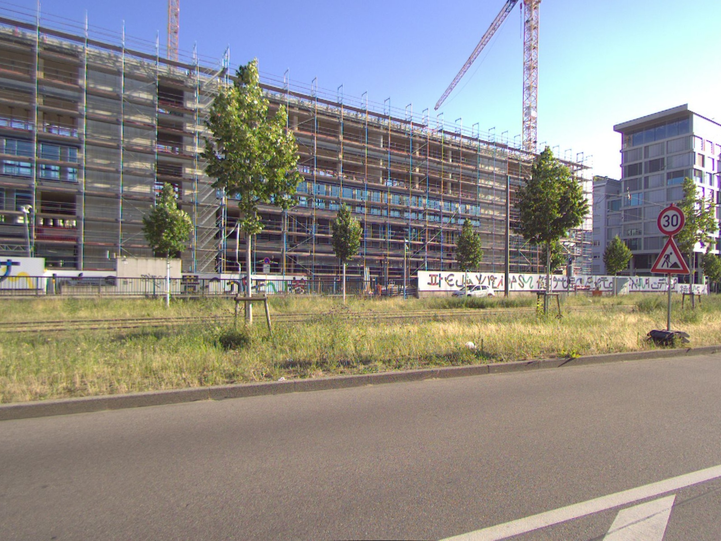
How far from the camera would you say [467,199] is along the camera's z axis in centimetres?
6005

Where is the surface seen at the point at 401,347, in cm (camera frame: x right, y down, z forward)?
(74, 132, 781)

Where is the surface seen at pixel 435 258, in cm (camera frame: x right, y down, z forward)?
(963, -151, 5643)

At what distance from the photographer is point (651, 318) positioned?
12.3 m

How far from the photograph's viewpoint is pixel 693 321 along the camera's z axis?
11.9 meters

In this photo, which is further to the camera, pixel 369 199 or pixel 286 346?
pixel 369 199

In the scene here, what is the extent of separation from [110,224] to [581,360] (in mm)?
41311

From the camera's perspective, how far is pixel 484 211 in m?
61.7

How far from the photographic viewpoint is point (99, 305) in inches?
814

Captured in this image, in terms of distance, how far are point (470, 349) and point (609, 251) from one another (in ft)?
136

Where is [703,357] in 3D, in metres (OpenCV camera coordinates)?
(6.36, 1.56, 7.86)

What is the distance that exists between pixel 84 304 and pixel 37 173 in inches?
923

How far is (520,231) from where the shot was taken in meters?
14.7

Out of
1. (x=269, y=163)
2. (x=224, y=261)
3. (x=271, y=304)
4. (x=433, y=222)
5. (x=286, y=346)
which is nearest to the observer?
(x=286, y=346)

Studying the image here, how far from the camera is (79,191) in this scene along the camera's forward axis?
38.2 meters

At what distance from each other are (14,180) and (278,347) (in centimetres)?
3711

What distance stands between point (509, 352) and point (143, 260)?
33.9m

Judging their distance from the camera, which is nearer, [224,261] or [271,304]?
[271,304]

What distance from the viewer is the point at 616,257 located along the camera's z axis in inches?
1647

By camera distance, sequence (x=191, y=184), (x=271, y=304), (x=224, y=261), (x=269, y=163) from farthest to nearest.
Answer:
(x=224, y=261) → (x=191, y=184) → (x=271, y=304) → (x=269, y=163)

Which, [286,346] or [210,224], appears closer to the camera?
[286,346]

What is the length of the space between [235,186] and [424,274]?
39.8 metres

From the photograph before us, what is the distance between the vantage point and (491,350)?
7.77 meters
